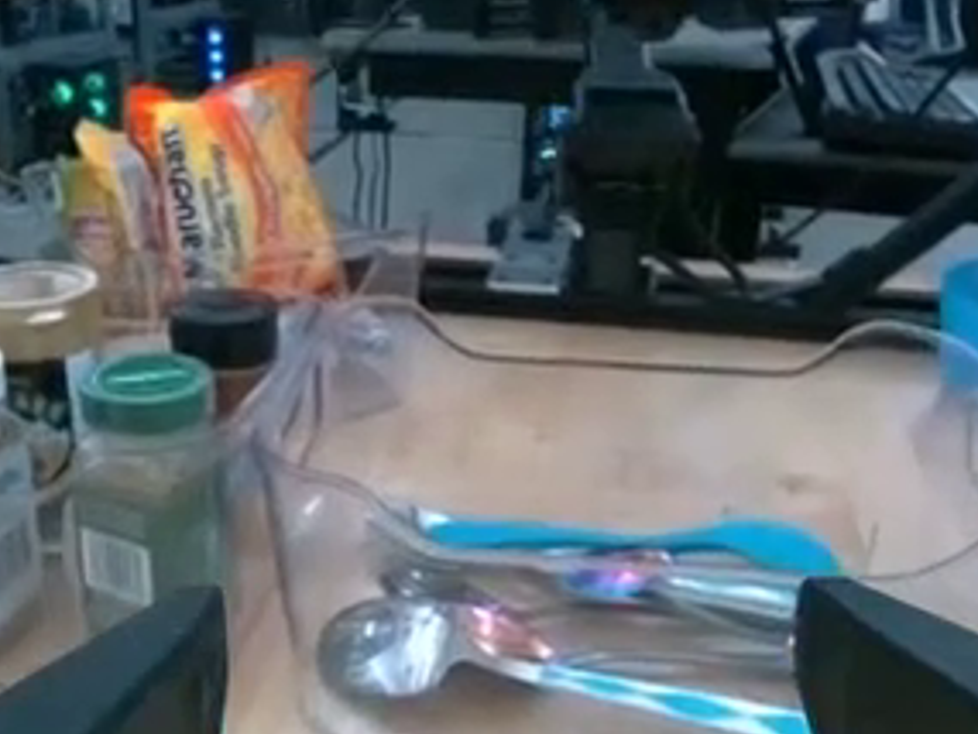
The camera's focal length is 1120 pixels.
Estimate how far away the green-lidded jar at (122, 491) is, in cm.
38.1
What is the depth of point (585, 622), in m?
0.434
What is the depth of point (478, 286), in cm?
78.1
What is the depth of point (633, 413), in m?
0.626
